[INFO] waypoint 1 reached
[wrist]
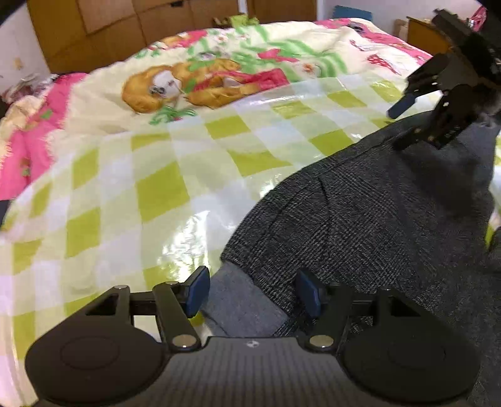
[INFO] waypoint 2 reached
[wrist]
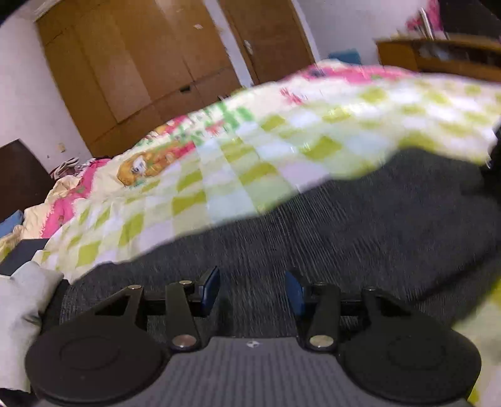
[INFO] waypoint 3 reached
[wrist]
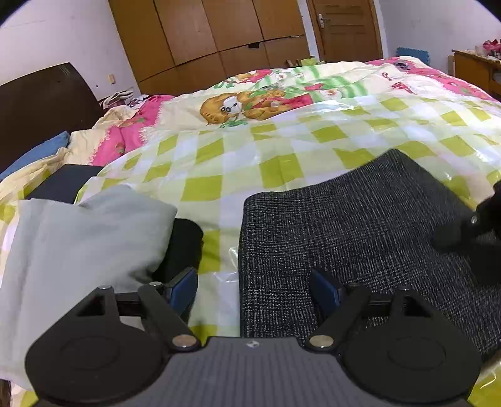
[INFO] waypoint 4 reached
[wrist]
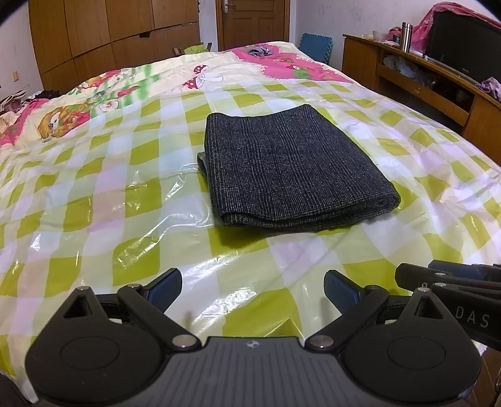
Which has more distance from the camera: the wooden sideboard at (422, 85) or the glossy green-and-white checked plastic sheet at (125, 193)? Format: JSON {"answer": "wooden sideboard"}
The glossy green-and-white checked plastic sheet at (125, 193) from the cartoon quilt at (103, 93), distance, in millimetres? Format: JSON {"answer_mm": 724}
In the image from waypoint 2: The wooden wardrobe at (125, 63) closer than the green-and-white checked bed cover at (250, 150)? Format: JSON {"answer": false}
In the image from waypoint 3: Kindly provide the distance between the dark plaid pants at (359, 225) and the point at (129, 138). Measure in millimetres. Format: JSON {"answer_mm": 680}
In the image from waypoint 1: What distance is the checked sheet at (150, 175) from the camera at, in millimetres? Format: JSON {"answer_mm": 232}
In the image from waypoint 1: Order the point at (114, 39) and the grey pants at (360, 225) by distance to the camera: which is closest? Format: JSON {"answer": "grey pants at (360, 225)"}
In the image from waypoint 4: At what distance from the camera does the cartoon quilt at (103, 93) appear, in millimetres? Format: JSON {"answer_mm": 689}
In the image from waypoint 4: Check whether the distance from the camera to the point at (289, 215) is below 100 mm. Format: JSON {"answer": false}
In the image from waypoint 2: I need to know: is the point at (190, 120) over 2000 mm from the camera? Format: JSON {"answer": false}
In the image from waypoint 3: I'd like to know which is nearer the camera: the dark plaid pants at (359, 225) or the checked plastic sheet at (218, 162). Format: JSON {"answer": "dark plaid pants"}
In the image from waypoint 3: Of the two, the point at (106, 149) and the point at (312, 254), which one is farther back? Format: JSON {"answer": "point at (106, 149)"}
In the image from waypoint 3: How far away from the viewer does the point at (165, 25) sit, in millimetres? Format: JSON {"answer_mm": 1425}
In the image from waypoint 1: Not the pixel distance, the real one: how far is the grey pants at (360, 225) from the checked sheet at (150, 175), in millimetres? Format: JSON {"answer_mm": 210}
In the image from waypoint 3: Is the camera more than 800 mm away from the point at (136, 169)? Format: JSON {"answer": false}
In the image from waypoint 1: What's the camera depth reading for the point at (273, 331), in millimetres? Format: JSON {"answer_mm": 139}
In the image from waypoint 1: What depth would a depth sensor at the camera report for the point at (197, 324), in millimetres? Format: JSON {"answer_mm": 150}
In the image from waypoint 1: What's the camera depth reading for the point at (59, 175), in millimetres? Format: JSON {"answer_mm": 266}
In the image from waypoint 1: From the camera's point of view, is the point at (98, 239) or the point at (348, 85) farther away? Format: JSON {"answer": "point at (348, 85)"}
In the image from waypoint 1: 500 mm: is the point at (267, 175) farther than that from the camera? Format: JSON {"answer": false}
